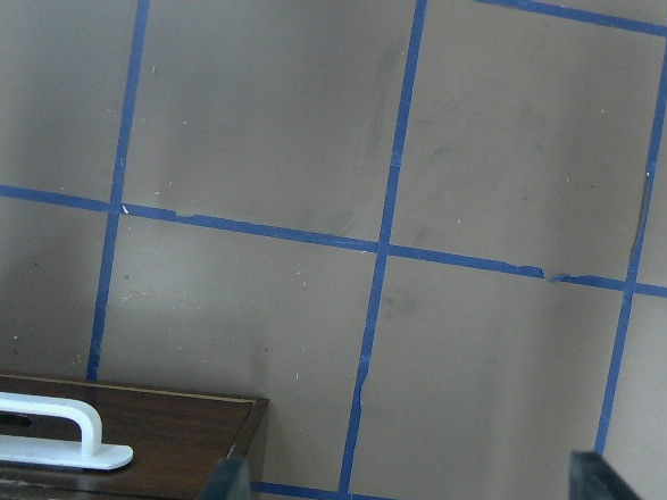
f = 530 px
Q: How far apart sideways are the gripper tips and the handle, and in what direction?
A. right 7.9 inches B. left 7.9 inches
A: B. left 7.9 inches
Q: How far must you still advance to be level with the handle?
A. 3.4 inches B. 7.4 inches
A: B. 7.4 inches
